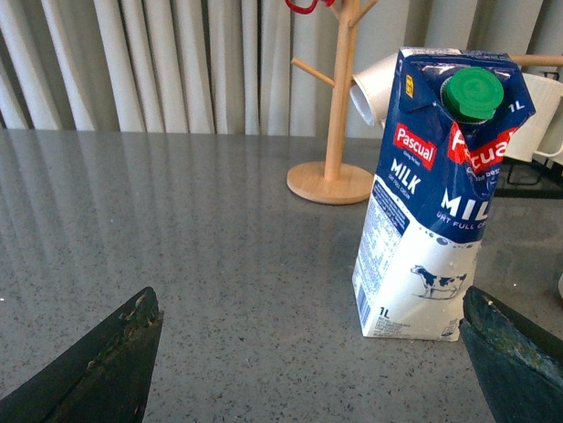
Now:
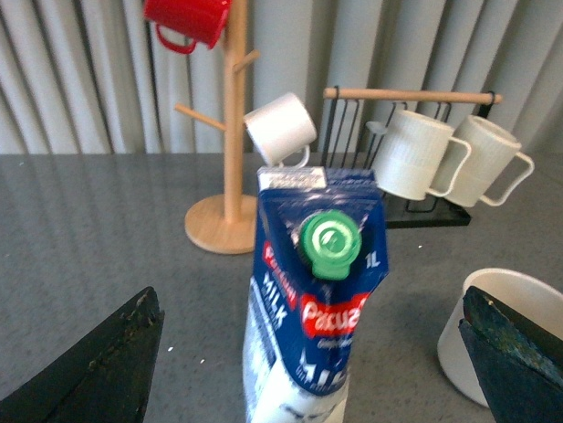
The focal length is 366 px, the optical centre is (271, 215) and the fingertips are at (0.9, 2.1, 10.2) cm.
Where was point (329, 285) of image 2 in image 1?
[473, 130]
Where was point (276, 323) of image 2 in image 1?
[408, 194]
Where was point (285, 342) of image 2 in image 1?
[420, 201]
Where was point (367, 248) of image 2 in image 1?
[508, 101]
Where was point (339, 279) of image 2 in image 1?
[486, 119]
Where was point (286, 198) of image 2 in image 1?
[430, 62]
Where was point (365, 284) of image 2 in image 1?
[511, 122]
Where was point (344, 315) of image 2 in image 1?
[490, 151]
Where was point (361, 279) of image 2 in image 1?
[506, 120]
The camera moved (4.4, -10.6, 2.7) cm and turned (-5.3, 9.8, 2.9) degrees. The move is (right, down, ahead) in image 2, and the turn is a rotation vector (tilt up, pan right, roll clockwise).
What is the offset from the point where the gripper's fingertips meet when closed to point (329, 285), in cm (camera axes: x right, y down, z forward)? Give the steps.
Match in image 1: (473, 130)
Lens distortion: small
With the camera's turn undone = (473, 130) rotated by (5.3, -9.8, -2.9) degrees = (397, 93)
Parallax in y = 93 − 285 = -192 px
Pixels from centre = 93 − 215 = -122 px
Depth = (focal length × move down − pixels from centre × move ahead) ÷ parallax = (366 × (-10.6) − (-122) × 2.7) ÷ (-192) = (-3879.6 − (-329.4)) ÷ (-192) = -3550.2 ÷ (-192) = 18.5 cm
Right of the camera = (x − centre x) × depth ÷ focal length = (329 − 271) × 18.5 ÷ 366 = 2.9 cm
Down from the camera = (y − centre y) × depth ÷ focal length = (285 − 215) × 18.5 ÷ 366 = 3.5 cm
Offset = (right, down, depth) − fingertips = (2.9, 3.5, 18.5) − (0.9, 2.1, 10.2) = (2.0, 1.4, 8.3) cm
Between the fingers? no
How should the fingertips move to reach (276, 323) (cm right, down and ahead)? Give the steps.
Match in image 1: (408, 194)
Lens distortion: small
With the camera's turn undone = (408, 194) rotated by (5.3, -9.8, -2.9) degrees = (339, 156)
Parallax in y = 156 − 323 = -167 px
Pixels from centre = 156 − 215 = -59 px
Depth = (focal length × move down − pixels from centre × move ahead) ÷ parallax = (366 × (-10.6) − (-59) × 2.7) ÷ (-167) = (-3879.6 − (-159.3)) ÷ (-167) = -3720.3 ÷ (-167) = 22.3 cm
Right of the camera = (x − centre x) × depth ÷ focal length = (276 − 271) × 22.3 ÷ 366 = 0.3 cm
Down from the camera = (y − centre y) × depth ÷ focal length = (323 − 215) × 22.3 ÷ 366 = 6.6 cm
Offset = (right, down, depth) − fingertips = (0.3, 6.6, 22.3) − (0.9, 2.1, 10.2) = (-0.6, 4.5, 12.1) cm
Between the fingers? no
